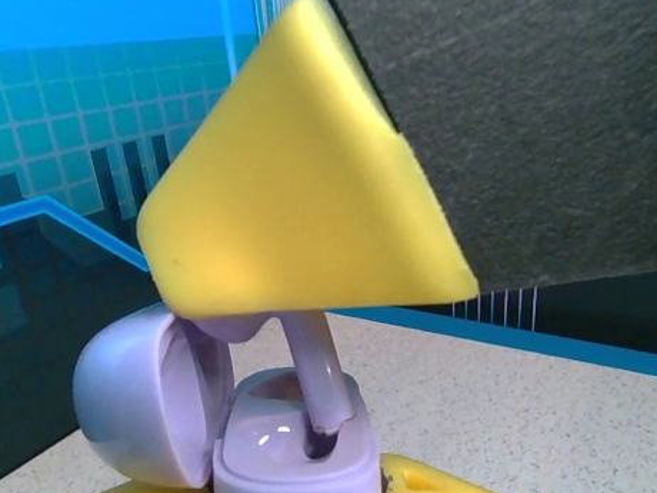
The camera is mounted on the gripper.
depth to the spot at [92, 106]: 23.6 inches
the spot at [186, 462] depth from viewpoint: 2.7 inches
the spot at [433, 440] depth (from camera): 21.4 inches
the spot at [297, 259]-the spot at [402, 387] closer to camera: the spot at [297, 259]
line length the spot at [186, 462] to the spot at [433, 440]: 20.3 inches
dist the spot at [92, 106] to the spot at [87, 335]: 10.0 inches
